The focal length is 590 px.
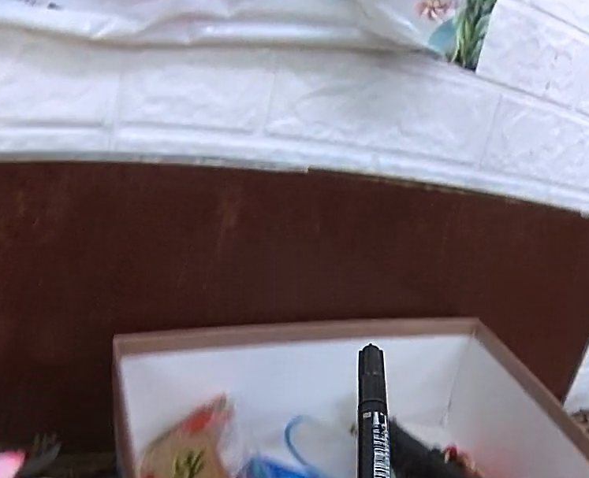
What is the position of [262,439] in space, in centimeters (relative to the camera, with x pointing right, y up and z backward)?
(-2.5, -14.5, -41.2)

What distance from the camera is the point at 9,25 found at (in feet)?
1.02

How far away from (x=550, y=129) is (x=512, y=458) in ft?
0.98

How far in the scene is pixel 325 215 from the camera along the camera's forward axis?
41.0cm

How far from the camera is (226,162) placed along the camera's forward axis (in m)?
0.38

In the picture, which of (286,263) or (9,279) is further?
(286,263)

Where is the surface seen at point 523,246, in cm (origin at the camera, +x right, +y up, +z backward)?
(19.7, -0.2, -48.6)

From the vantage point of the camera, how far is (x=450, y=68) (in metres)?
0.44

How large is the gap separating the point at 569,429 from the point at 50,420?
0.38 meters

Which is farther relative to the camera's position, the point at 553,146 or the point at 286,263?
the point at 553,146

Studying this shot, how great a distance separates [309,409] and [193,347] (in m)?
0.12

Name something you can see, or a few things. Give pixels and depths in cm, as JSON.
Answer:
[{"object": "black marker", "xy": [372, 435], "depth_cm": 14.9}]

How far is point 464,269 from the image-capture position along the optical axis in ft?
1.55

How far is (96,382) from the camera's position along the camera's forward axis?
1.281 feet

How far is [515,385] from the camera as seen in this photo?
43.0cm

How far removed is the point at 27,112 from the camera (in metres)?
0.34

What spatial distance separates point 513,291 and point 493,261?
0.04m

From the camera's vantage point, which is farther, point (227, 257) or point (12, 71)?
point (227, 257)
